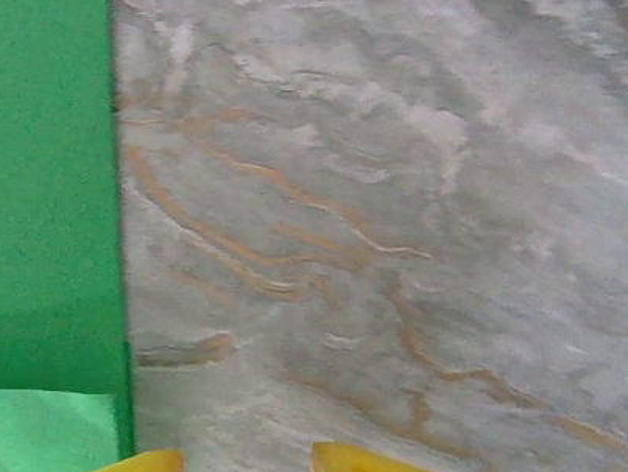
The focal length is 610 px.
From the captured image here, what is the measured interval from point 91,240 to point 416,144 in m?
0.08

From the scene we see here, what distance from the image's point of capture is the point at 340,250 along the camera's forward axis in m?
0.13

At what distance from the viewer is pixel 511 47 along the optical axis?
12.6cm

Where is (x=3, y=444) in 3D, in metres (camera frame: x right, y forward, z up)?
(-0.068, 0.125, -0.046)

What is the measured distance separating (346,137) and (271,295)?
3.8 centimetres

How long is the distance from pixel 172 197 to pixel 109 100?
0.03 meters

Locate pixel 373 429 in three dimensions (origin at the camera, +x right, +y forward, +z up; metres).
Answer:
(0.012, 0.131, -0.041)

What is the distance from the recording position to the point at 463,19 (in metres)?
0.13

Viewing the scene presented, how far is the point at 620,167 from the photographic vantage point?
0.12 metres

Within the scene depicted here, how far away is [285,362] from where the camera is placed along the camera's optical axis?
0.439 ft

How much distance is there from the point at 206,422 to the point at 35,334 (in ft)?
0.14

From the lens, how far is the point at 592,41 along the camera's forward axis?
0.12m

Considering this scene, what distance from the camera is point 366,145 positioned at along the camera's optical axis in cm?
13.1

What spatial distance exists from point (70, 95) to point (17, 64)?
14mm

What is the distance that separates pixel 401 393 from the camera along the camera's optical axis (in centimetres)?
13.0

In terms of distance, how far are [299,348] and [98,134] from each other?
6.8 centimetres

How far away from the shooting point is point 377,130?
130mm

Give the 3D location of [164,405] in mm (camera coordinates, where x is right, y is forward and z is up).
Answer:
(-35, 139, -40)
